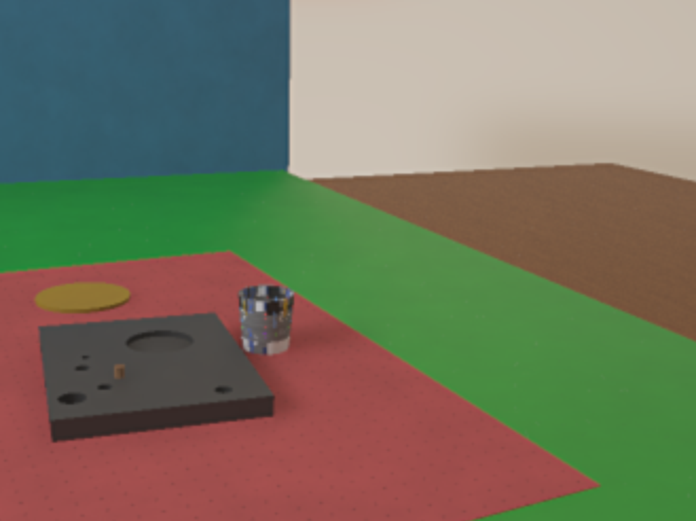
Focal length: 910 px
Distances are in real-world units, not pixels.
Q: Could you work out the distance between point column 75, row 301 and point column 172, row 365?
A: 0.22 m.
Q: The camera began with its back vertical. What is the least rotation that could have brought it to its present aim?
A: 15 deg.
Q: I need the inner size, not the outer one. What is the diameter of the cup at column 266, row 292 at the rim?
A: 0.04 m.
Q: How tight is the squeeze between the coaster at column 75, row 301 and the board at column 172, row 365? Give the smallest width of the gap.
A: 0.07 m.
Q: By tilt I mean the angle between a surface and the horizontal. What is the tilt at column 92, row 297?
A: 1 deg.
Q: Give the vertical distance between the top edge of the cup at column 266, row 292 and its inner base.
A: 0.04 m.
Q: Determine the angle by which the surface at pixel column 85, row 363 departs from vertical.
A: 89 deg.
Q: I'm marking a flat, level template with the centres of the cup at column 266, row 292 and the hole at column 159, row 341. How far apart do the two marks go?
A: 0.09 m.
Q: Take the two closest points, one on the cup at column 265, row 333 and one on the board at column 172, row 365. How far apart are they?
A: 0.01 m.
